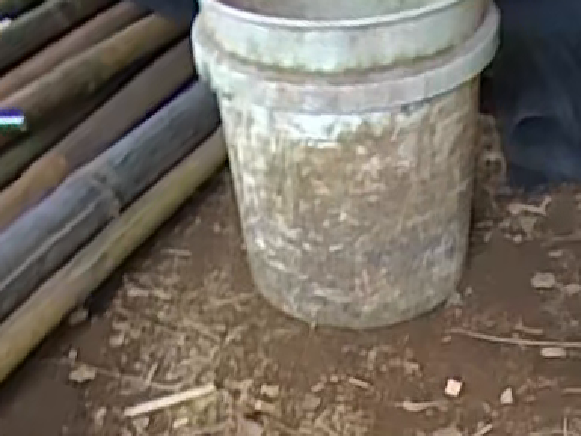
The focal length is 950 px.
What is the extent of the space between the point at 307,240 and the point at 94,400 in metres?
0.271

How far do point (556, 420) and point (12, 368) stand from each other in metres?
0.546

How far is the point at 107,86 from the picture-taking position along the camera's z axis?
4.005 ft

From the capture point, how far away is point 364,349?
1.009m

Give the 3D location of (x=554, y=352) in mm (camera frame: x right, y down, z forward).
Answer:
(282, 144, 998)

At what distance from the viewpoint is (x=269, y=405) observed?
0.948m

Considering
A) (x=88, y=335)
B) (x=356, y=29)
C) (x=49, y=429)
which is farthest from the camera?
(x=88, y=335)

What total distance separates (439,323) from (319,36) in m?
0.373

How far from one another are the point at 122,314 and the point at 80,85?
0.292 metres

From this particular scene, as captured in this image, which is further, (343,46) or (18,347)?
(18,347)

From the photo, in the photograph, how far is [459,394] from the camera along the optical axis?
0.949 m

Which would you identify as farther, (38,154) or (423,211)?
(38,154)

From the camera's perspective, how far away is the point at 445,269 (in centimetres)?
105.2

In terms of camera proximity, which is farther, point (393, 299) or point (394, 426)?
point (393, 299)

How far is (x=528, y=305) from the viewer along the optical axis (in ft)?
3.473

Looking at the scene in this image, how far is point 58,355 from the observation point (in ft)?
3.318

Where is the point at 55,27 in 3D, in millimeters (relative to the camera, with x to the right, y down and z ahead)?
(-328, -265, 1359)

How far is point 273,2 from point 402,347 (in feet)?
1.380

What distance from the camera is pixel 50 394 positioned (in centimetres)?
97.6

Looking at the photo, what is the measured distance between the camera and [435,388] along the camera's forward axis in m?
0.960

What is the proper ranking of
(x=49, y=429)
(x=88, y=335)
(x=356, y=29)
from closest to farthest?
(x=356, y=29)
(x=49, y=429)
(x=88, y=335)

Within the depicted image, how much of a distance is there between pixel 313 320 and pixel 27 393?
310 millimetres

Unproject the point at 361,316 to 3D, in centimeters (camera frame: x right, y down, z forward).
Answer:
(7.8, 10.8, 104.2)
